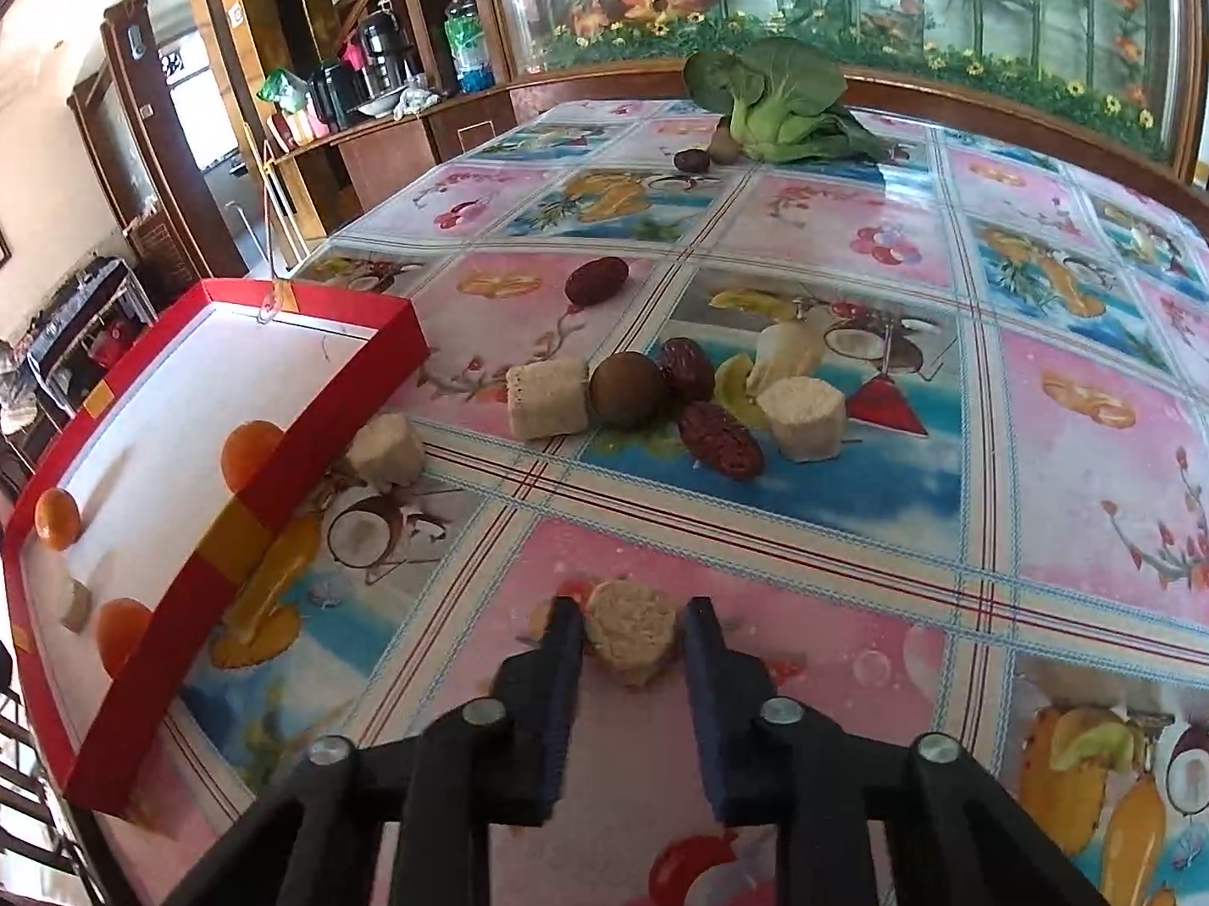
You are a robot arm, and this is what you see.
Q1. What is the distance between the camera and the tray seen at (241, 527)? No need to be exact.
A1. Roughly 15 centimetres

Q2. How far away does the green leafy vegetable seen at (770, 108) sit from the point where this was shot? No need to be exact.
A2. Roughly 30 centimetres

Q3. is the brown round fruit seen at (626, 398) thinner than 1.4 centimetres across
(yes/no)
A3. No

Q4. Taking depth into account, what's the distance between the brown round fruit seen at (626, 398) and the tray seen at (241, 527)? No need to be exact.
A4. Roughly 14 centimetres

